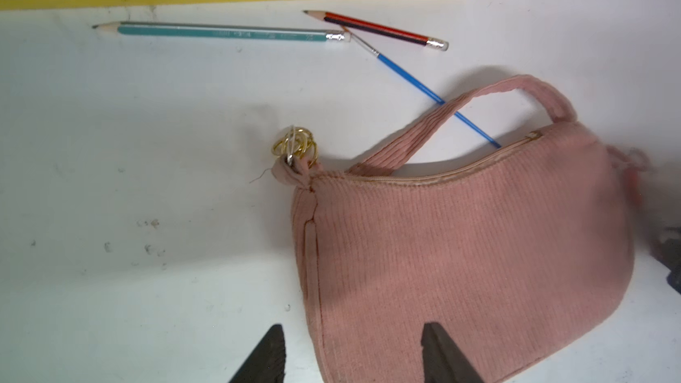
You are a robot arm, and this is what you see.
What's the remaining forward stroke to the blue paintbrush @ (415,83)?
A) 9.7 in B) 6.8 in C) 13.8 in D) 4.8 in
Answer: B
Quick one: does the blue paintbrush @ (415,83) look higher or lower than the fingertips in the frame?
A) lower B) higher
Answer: B
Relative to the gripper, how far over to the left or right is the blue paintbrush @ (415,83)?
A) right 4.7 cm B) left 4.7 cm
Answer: A
